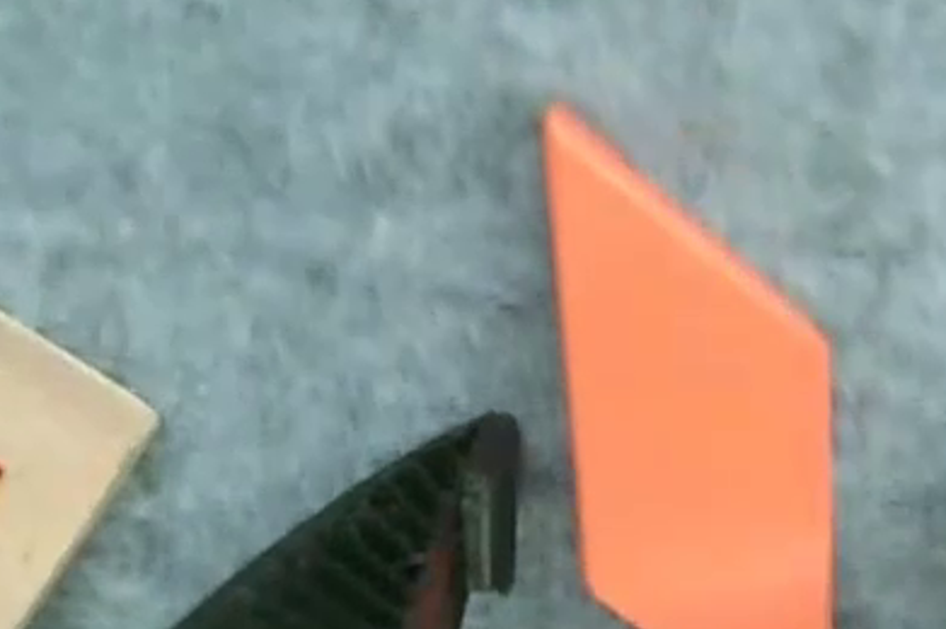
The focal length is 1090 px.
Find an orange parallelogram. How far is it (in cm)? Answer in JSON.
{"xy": [698, 376], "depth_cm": 10.4}
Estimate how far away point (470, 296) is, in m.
0.112
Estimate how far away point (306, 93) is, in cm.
10.7
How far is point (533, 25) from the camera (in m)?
0.104
